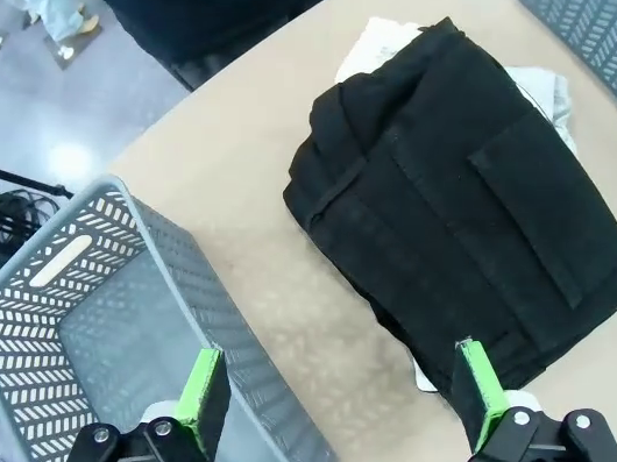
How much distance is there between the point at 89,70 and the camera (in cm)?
165.3

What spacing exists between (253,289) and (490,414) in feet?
1.00

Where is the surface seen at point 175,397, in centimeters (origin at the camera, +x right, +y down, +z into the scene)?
(-12.9, 16.0, 36.9)

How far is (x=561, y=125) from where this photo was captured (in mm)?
338

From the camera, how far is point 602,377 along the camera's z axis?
0.998ft

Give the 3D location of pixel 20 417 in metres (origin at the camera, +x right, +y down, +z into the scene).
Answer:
(-0.258, 0.166, 0.285)

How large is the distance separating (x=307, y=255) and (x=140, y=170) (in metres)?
0.21

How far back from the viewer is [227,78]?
0.44 meters

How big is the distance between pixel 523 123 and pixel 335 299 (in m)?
0.21

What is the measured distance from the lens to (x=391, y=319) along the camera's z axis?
34.1 centimetres

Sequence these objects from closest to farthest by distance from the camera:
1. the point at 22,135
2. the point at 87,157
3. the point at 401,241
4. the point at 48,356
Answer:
the point at 401,241 → the point at 48,356 → the point at 87,157 → the point at 22,135

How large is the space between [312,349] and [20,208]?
1.73 meters

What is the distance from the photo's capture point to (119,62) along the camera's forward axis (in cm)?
162.2

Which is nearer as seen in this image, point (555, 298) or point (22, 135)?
point (555, 298)

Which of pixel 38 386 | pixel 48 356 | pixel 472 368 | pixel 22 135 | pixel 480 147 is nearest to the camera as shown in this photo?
pixel 472 368

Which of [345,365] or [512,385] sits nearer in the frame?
[512,385]

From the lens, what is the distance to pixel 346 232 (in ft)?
0.90

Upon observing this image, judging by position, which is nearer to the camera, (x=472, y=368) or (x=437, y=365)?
(x=472, y=368)

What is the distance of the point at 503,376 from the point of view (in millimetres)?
277

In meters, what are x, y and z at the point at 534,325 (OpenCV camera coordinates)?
(0.152, 0.065, 0.250)

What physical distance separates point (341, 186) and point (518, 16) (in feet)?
1.06

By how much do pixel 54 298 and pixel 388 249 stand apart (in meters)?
0.33

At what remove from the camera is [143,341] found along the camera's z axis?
387mm
